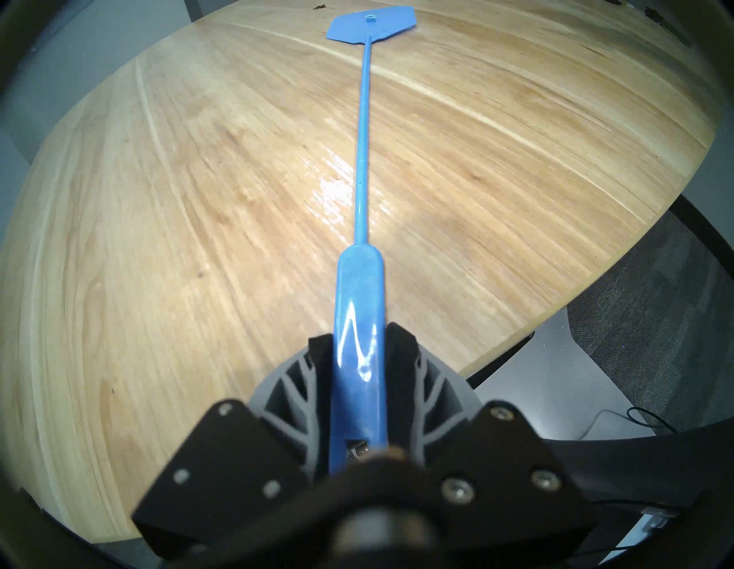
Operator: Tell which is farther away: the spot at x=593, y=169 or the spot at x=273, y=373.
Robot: The spot at x=593, y=169, I'd say.
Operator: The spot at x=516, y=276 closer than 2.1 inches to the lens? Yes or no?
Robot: no
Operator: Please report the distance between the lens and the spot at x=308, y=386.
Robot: 3.5 inches from the camera.
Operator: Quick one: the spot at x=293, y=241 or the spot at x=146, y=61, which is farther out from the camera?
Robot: The spot at x=146, y=61 is further.
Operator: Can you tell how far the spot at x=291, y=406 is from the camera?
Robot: Around 3.3 inches.
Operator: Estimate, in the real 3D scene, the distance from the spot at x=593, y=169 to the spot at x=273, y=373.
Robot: About 7.8 inches apart.
